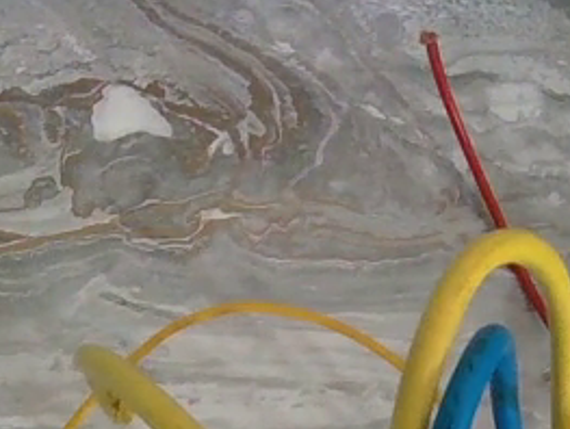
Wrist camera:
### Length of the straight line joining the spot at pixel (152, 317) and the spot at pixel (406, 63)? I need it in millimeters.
around 124 millimeters

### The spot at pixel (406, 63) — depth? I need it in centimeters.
around 28.5 centimeters

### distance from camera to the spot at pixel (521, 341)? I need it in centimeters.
around 25.1 centimeters

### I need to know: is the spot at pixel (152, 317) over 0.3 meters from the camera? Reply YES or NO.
NO

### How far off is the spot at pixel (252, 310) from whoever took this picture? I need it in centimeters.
around 22.4 centimeters

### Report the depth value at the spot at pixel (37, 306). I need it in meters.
around 0.211 meters

